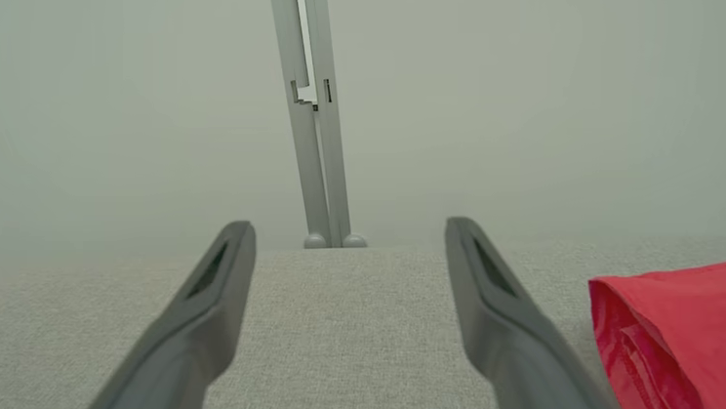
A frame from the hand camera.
From the lens, the point at (x=470, y=269) is about 93 millimetres away.
The camera is separated from the point at (x=635, y=327) by 275 millimetres.
The depth of the point at (x=653, y=238) is 495 millimetres.
Checking the point at (x=491, y=80) against the point at (x=212, y=173), the one with less depth is the point at (x=491, y=80).
The estimated distance from the point at (x=635, y=327) to the point at (x=553, y=221) is 531 millimetres.
